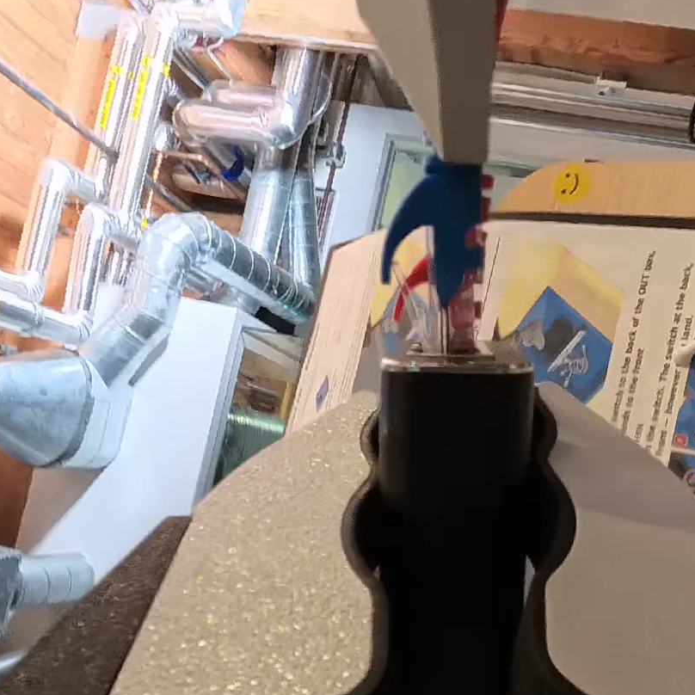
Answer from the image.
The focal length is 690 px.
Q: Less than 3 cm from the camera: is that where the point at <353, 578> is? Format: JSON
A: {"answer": false}
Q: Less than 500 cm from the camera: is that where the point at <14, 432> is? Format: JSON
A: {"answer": true}
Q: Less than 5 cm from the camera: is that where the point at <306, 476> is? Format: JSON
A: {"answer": false}
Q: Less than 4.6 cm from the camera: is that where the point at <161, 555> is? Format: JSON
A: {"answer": false}
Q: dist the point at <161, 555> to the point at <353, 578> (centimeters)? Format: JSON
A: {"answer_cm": 2.5}
